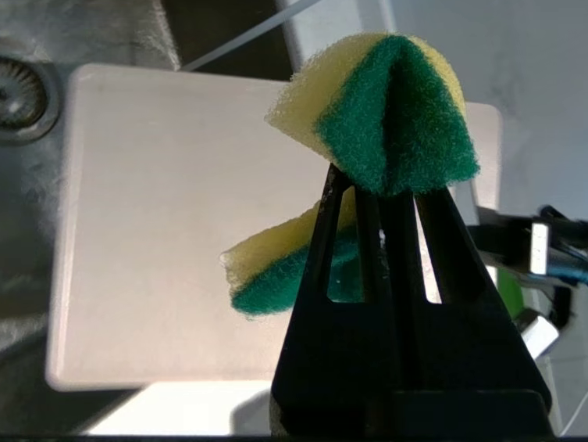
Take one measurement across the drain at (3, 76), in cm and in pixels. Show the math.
Physical span ≈ 11.7 cm
Opposite edges: (3, 40), (3, 141)
Span in pixels = 141 - 40 = 101 px
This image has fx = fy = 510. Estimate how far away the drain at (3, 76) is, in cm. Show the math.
Depth = focal length * physical span / span in pixels = 510 * 11.7 / 101 = 59.1 cm
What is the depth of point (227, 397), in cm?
48.6
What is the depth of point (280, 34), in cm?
65.8
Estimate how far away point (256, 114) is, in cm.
41.7
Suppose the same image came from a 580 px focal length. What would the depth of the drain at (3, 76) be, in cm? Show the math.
Depth = focal length * physical span / span in pixels = 580 * 11.7 / 101 = 67.2 cm
